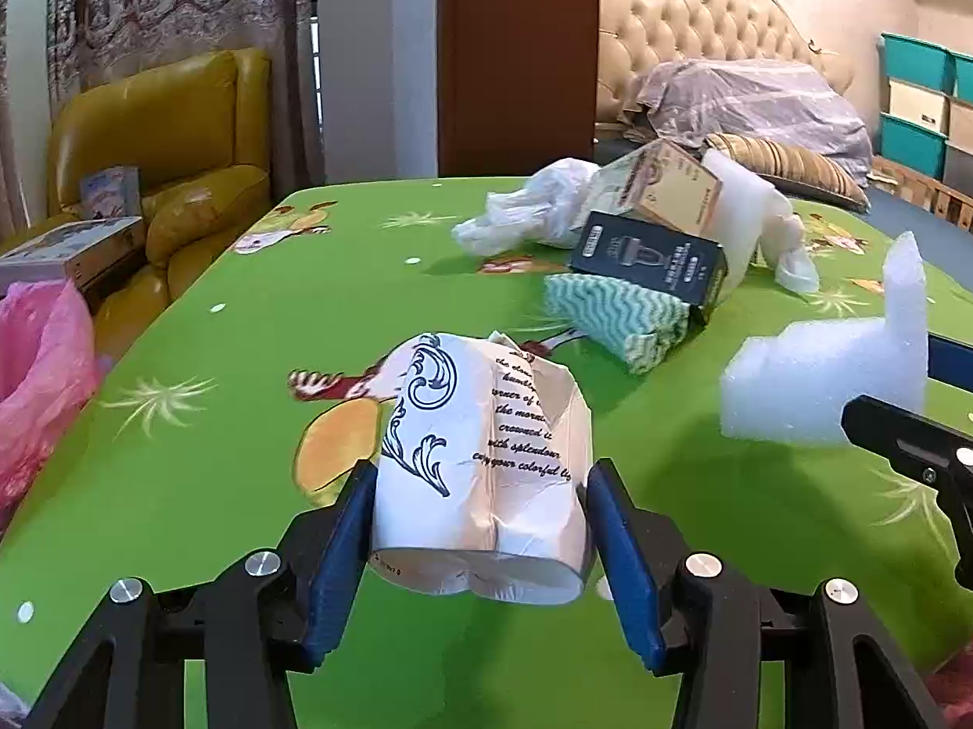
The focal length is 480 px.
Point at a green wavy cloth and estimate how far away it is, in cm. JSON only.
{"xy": [615, 314], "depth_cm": 22.5}
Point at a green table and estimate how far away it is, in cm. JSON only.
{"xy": [209, 462], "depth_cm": 17.9}
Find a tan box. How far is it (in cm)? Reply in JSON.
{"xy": [670, 189], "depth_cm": 25.0}
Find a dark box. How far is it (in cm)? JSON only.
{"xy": [648, 255], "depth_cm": 25.5}
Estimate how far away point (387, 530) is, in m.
0.095
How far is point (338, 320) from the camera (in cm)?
27.7
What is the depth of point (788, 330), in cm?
15.7
